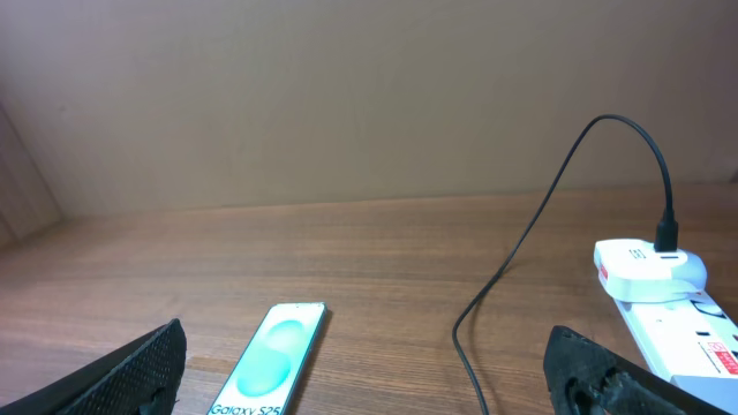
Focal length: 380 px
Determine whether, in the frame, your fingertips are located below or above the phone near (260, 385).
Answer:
above
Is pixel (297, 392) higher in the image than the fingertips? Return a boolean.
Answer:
false
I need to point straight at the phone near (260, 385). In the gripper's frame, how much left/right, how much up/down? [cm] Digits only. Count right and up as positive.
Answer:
[-9.2, -20.4]
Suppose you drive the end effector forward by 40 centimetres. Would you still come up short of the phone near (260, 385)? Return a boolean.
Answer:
false
